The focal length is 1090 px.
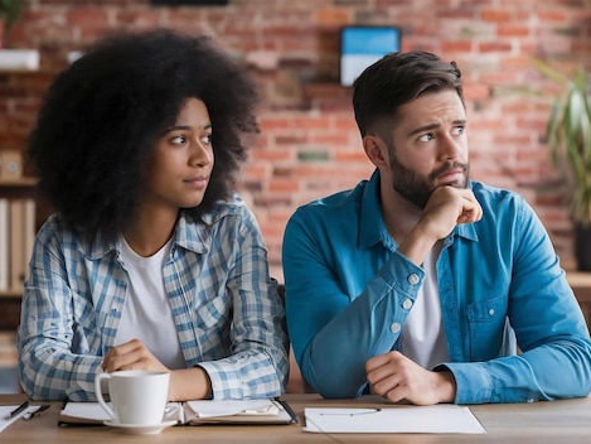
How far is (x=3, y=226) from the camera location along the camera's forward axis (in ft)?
14.9

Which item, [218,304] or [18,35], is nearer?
[218,304]

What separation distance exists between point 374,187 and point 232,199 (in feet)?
0.96

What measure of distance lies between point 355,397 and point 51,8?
134 inches

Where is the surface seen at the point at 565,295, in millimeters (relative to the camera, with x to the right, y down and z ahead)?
(504, 138, 2032)

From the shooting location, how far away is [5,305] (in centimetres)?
488

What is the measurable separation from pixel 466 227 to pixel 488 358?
0.83 ft

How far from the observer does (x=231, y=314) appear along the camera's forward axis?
2.11 metres

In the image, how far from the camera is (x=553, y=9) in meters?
4.86

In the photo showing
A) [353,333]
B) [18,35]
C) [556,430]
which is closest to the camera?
[556,430]

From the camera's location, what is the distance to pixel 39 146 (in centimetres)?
219

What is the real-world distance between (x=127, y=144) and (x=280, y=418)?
0.74 metres

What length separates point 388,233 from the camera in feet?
6.98

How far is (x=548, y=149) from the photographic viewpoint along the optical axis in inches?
191

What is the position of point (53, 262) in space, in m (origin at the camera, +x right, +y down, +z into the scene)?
(-0.46, 0.08, 2.08)

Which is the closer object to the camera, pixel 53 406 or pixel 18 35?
pixel 53 406

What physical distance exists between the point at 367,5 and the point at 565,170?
45.1 inches

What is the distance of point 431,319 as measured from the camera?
6.78 feet

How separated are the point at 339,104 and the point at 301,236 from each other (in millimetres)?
2809

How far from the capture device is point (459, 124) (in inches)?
80.3

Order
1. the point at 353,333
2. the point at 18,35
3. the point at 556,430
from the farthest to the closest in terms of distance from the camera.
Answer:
the point at 18,35, the point at 353,333, the point at 556,430

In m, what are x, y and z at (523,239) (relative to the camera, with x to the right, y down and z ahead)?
(0.44, 0.03, 2.08)

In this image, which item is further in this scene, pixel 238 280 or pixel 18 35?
pixel 18 35
